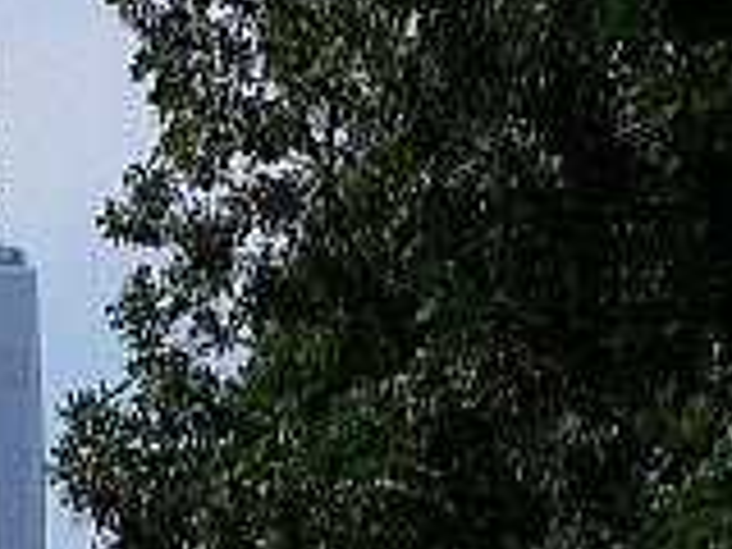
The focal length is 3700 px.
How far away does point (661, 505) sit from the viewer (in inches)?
969

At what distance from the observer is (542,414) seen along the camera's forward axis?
92.0 ft

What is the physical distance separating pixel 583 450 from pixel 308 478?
233 centimetres

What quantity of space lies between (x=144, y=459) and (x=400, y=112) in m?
4.68

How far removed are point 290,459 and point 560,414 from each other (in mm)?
2229

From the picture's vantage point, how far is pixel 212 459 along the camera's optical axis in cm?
2979

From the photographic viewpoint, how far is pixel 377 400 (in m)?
28.6

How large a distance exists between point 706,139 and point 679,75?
2.37 ft

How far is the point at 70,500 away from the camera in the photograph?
30562 millimetres

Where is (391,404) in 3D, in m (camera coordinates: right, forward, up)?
(0.19, 28.53, -1.00)

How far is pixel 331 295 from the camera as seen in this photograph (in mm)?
28858

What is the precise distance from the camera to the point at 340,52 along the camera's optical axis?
91.6 feet

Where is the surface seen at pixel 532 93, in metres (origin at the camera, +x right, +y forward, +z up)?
(1.16, 26.23, 1.27)

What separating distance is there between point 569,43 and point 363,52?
7.89 feet

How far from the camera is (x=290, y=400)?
2923 centimetres

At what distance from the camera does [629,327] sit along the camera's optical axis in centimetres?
1603

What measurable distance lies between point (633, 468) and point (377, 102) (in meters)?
3.34

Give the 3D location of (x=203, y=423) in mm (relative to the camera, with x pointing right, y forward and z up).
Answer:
(-1341, 30692, -1233)
